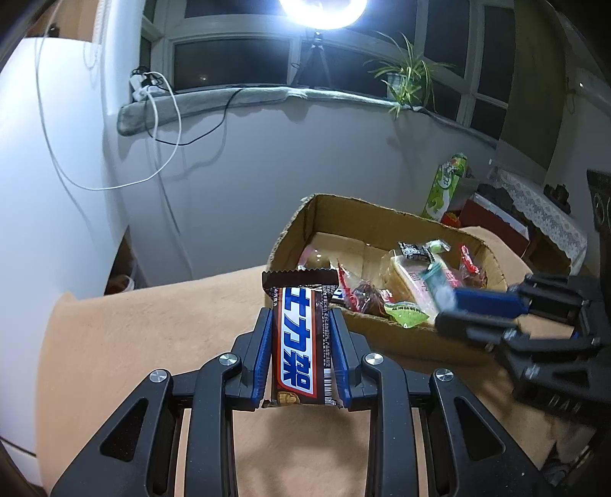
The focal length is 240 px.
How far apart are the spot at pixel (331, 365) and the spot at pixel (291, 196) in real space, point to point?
61.9cm
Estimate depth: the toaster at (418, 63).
Not in view
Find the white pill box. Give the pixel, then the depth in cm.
Not in view
